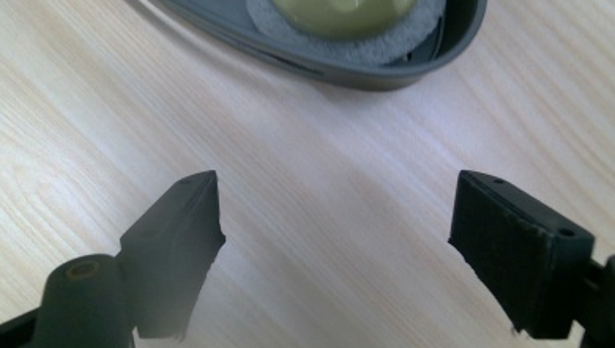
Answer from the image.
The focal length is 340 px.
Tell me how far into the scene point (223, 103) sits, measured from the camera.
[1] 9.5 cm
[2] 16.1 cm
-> [2] 16.1 cm
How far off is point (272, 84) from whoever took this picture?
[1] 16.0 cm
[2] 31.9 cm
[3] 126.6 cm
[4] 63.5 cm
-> [1] 16.0 cm
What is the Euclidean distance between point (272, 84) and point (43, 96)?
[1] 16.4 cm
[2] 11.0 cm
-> [2] 11.0 cm
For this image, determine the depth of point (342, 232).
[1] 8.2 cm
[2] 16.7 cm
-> [2] 16.7 cm
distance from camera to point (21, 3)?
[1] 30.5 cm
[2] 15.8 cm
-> [2] 15.8 cm
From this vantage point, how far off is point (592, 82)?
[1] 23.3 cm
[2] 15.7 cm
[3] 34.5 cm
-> [2] 15.7 cm
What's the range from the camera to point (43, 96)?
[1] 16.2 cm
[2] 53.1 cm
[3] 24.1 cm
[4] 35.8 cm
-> [1] 16.2 cm
